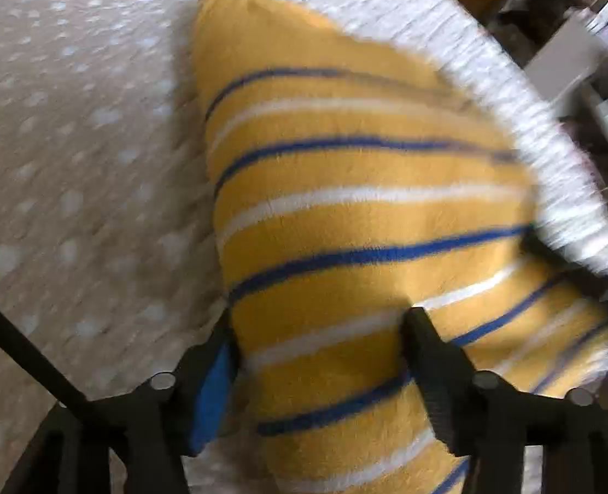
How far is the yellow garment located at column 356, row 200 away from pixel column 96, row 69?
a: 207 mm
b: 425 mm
a
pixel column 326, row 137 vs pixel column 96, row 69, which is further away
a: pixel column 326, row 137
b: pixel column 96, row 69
b
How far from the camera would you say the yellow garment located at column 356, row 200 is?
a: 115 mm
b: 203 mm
a
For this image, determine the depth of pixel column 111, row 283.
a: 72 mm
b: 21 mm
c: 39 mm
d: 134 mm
d
